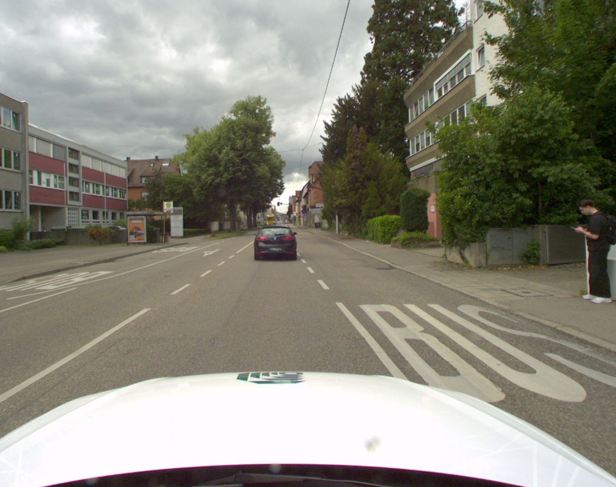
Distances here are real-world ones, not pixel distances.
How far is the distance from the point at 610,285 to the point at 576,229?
3.56ft

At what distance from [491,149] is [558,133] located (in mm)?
1541

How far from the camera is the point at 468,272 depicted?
450 inches

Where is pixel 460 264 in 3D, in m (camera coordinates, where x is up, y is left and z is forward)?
(-0.59, -4.62, 13.26)

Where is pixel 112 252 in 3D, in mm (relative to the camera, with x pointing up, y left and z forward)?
(-539, 11285, 22164)

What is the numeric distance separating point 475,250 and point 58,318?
426 inches

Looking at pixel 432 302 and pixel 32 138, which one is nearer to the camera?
pixel 432 302

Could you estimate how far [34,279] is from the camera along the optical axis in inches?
508

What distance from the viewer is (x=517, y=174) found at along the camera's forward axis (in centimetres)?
1136

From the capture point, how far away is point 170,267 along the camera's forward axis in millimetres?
14704

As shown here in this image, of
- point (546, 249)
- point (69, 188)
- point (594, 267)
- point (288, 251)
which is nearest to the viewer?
point (594, 267)

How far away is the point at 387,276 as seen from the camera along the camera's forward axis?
11.4 meters

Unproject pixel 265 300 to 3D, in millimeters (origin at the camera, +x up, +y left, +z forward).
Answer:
(-1047, 856, 7698)

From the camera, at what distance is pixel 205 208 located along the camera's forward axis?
54.5 metres

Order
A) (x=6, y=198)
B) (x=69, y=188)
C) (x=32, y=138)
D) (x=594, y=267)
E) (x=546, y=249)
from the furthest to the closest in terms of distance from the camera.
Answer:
(x=69, y=188) > (x=32, y=138) > (x=6, y=198) > (x=546, y=249) > (x=594, y=267)

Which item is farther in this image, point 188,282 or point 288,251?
point 288,251

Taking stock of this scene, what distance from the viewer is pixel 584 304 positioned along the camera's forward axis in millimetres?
7234

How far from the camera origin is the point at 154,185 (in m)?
54.3

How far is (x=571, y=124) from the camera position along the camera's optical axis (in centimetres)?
1280

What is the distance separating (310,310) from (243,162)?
4500 cm

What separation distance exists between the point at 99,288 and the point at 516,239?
453 inches

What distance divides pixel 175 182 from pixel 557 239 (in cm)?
4795

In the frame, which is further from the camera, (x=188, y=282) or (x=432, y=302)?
(x=188, y=282)
